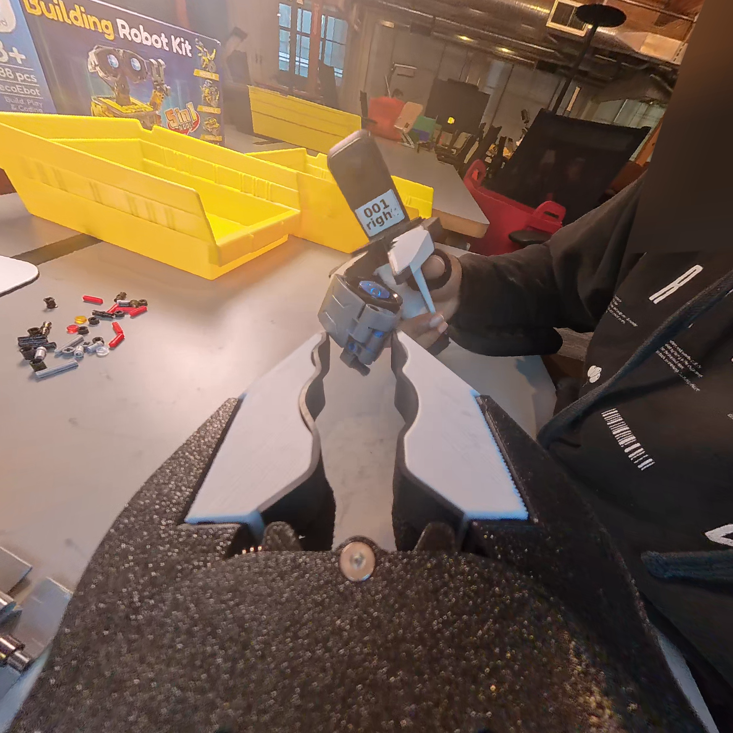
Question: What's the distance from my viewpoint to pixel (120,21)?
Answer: 41.9 centimetres

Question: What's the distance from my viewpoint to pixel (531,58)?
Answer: 431.2 centimetres

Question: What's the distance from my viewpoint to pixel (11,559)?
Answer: 14.6 centimetres

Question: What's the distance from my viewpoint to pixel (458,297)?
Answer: 34.0 centimetres

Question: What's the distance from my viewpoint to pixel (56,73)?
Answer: 40.0 centimetres

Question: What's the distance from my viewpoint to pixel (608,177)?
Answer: 101.0 centimetres

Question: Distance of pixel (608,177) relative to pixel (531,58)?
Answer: 518.5 centimetres

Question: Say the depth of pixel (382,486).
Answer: 22.1 centimetres

